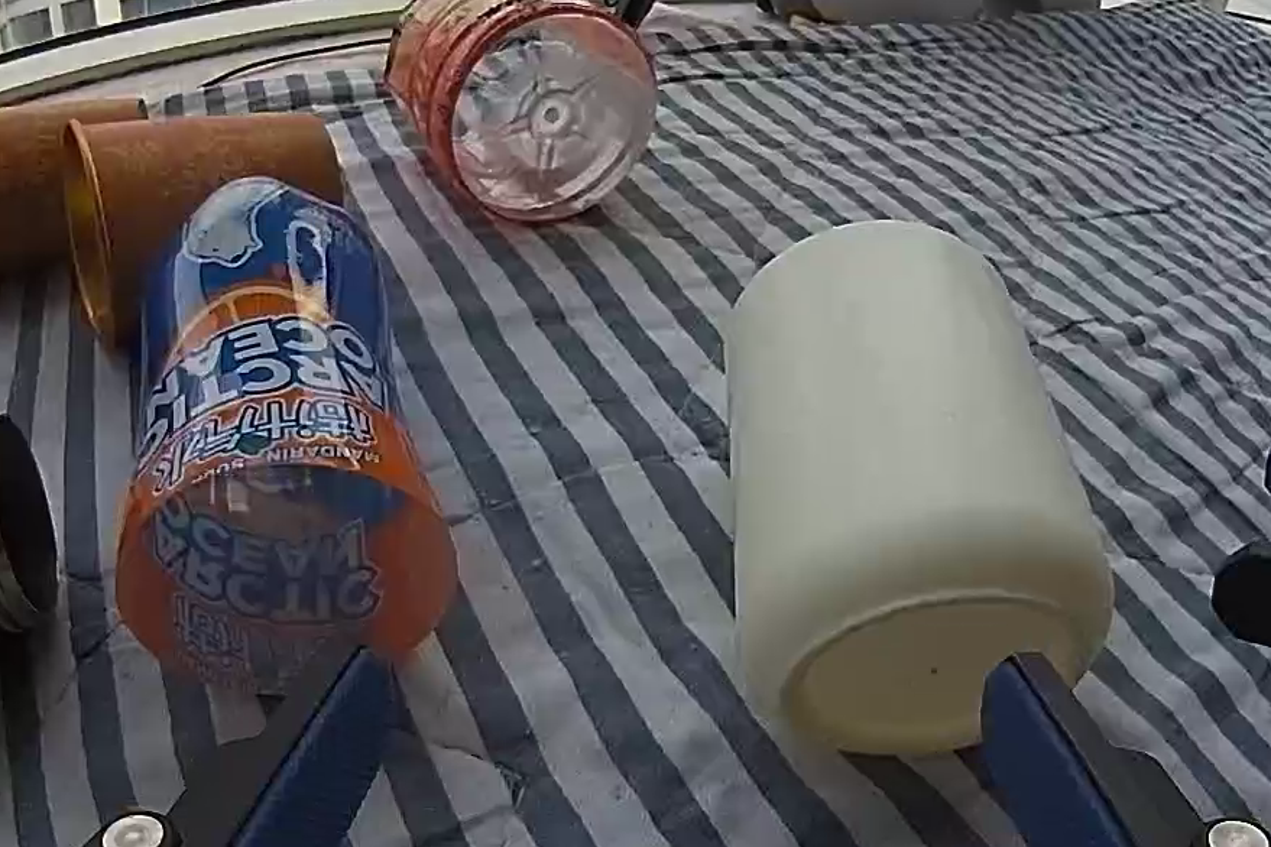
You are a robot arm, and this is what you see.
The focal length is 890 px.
Would swinging the camera left bring the cream-white cup closer to the middle of the image?
=> No
For the cream-white cup to be deleted by the crop, which half of the frame should be trimmed off, left or right?
=> Right
